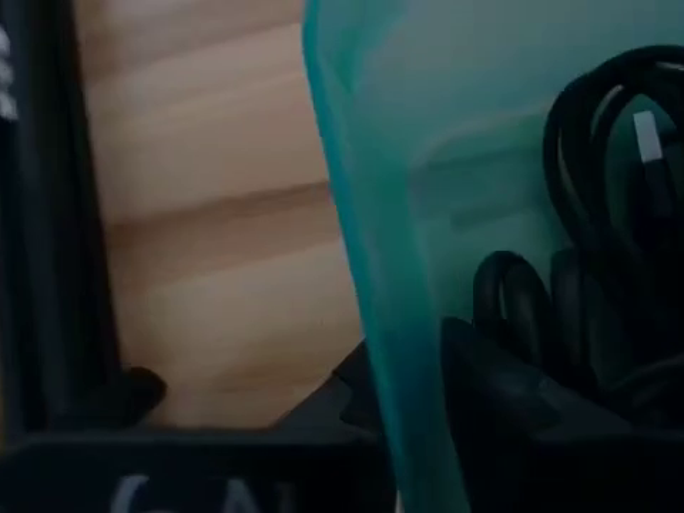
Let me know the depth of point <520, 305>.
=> 4.1 inches
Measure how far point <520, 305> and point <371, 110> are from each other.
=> 2.6 inches
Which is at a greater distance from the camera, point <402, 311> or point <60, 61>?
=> Point <60, 61>
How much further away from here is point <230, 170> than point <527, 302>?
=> 1.5 inches
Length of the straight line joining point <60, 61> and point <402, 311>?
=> 5.1 inches
